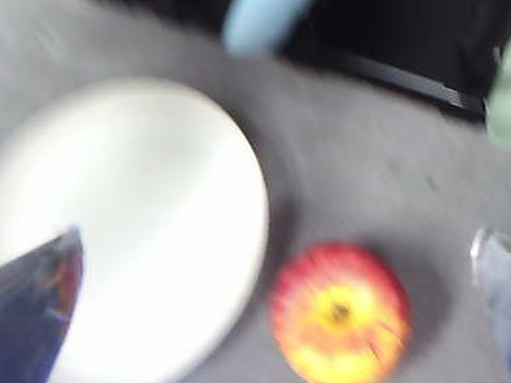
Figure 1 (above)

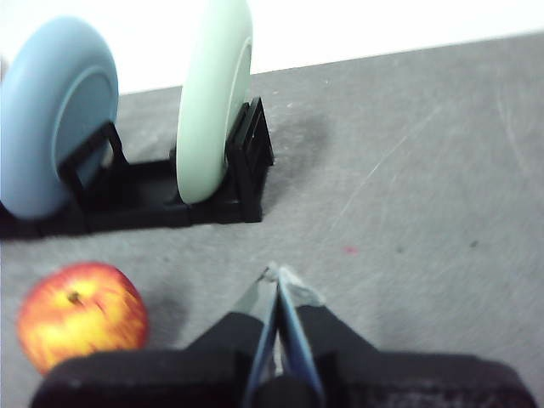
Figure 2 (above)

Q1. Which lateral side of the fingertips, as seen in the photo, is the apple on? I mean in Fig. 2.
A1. left

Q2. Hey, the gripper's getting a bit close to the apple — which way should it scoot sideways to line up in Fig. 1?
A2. right

